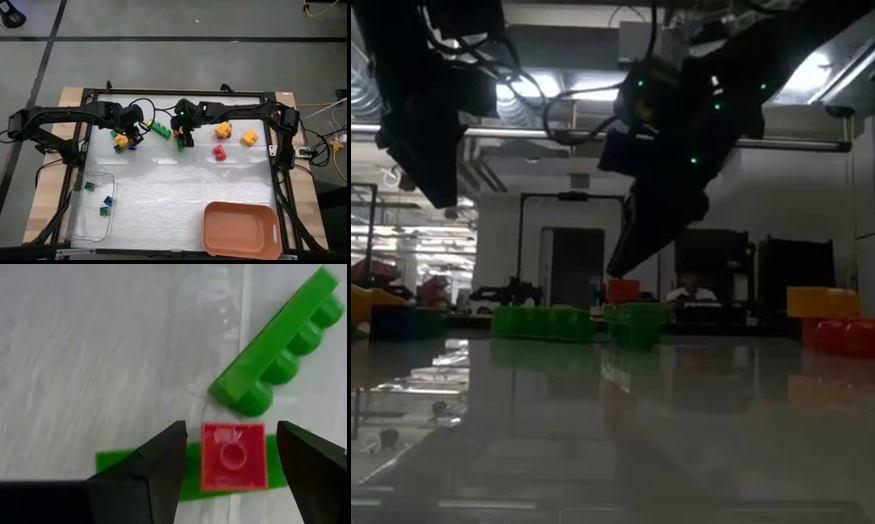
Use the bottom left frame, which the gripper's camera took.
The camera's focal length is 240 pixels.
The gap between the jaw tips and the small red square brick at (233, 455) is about 0.012 meters.
